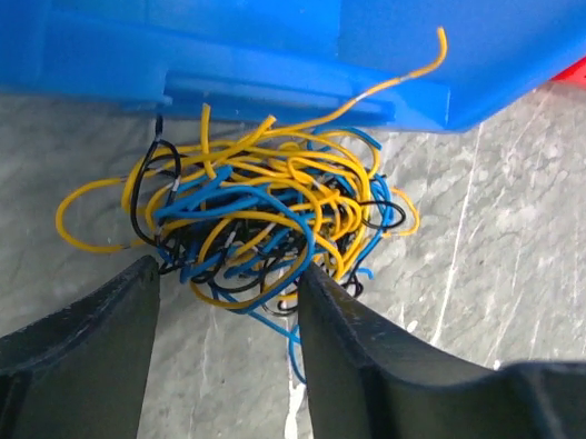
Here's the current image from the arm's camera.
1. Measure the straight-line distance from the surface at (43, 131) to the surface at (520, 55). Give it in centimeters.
About 14.1 centimeters.
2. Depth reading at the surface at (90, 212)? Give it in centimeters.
About 14.6 centimeters.
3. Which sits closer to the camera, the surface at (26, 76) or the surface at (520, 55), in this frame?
The surface at (26, 76).
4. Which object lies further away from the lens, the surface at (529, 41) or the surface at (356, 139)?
The surface at (356, 139).
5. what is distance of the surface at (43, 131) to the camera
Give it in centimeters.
About 13.4 centimeters.
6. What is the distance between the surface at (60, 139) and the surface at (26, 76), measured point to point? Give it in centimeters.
About 6.1 centimeters.
